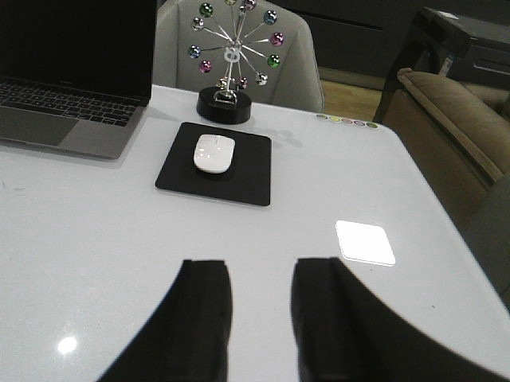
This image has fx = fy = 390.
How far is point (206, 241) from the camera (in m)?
0.476
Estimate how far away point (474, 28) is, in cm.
175.2
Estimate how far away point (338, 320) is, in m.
0.088
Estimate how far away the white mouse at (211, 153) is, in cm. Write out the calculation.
True span ~ 5.7 cm
Edge pixels: (195, 150), (232, 157)
Span in the image = sqrt((232 - 195)**2 + (157 - 150)**2) = 38 px
Distance = focal length * true span / span in the image = 390 * 5.7 / 38 = 58.5 cm
